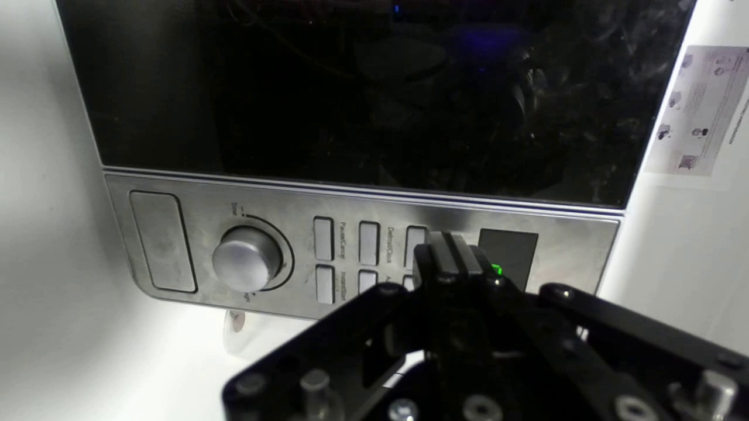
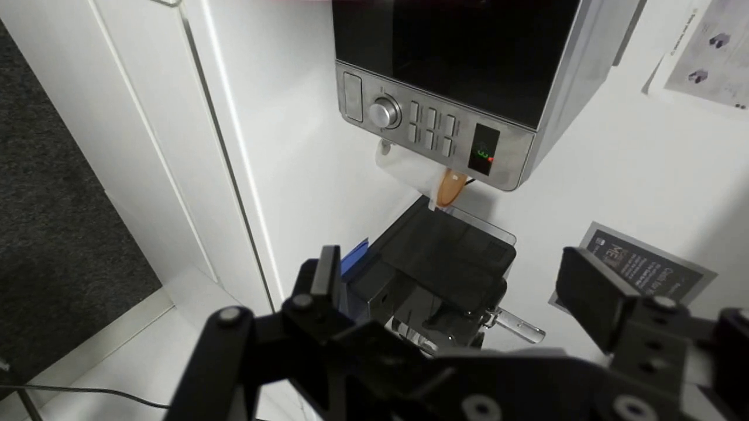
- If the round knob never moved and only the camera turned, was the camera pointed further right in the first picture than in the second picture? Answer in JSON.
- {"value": "yes"}
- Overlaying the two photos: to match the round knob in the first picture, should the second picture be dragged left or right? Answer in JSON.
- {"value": "left"}
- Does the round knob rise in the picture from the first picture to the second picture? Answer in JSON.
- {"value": "yes"}
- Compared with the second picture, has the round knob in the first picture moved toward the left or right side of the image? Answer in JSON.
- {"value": "left"}
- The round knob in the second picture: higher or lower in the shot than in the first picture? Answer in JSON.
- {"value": "higher"}
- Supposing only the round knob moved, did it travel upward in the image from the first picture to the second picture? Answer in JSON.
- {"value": "yes"}
